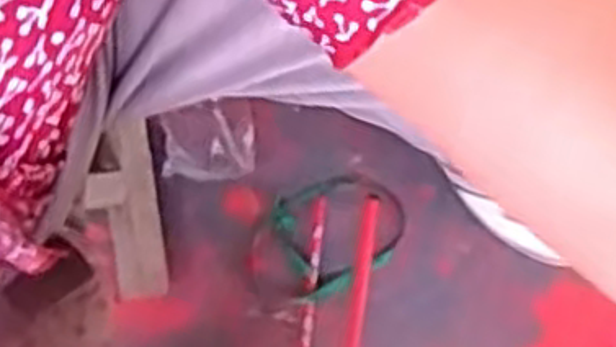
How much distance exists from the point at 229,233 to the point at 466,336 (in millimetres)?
194

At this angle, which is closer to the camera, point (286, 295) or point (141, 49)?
point (141, 49)

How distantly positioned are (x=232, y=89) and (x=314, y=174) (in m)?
0.402

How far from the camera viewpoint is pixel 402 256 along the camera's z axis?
2.741ft

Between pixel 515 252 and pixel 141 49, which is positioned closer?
pixel 141 49

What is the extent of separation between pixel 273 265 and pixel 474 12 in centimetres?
57.5

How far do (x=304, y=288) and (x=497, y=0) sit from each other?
0.578 metres

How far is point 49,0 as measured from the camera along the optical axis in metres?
0.291

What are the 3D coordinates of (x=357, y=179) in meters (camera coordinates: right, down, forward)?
(0.038, 0.004, 0.837)

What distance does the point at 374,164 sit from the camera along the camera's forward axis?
0.833 metres

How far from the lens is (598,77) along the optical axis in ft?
0.866

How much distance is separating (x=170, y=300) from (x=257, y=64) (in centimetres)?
42.6

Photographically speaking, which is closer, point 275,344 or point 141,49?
point 141,49

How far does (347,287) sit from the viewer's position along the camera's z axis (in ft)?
2.720

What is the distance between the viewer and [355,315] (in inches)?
32.59

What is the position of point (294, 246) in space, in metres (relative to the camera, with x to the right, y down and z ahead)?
(-0.010, 0.055, 0.834)

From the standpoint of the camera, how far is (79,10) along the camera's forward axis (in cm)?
30.5

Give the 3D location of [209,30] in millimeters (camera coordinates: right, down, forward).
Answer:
(-38, -56, 424)

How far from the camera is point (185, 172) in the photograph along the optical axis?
0.818 metres

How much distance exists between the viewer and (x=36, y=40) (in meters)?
0.293

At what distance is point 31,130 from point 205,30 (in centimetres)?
12.2
